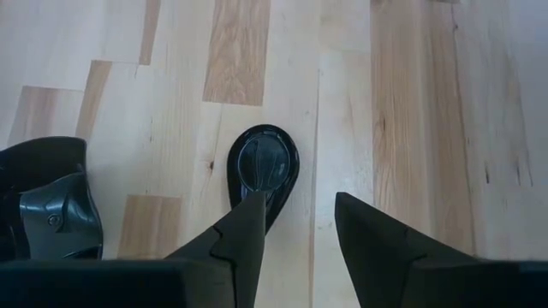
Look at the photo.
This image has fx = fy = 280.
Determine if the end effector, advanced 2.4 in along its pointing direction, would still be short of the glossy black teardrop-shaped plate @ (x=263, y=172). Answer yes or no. yes
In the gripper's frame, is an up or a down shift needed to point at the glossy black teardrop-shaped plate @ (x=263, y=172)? down
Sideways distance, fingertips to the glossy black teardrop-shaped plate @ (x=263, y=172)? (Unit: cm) left 2.0
